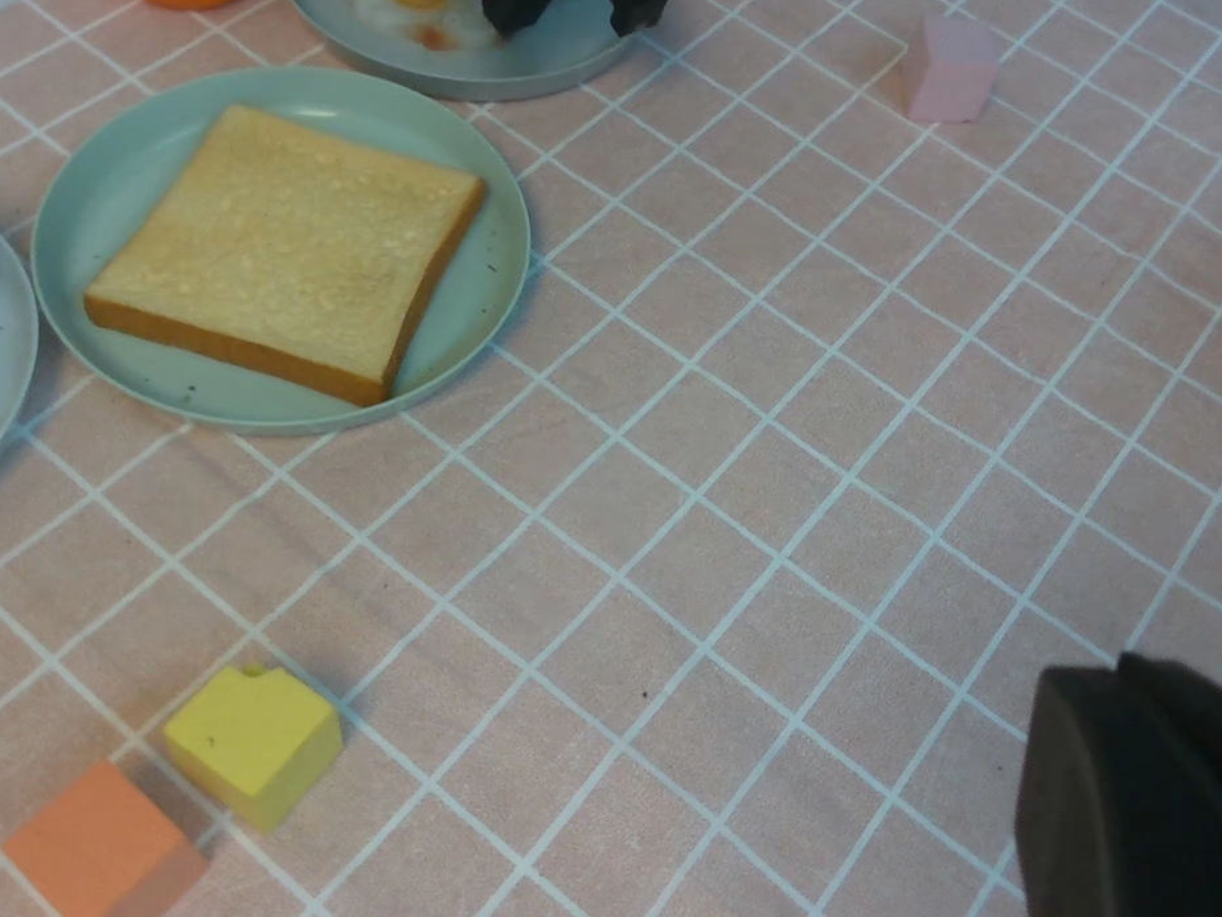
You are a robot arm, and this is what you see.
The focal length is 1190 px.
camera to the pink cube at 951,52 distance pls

56.2cm

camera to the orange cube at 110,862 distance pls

32.8cm

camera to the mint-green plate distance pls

49.5cm

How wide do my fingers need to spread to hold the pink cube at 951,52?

4.6cm

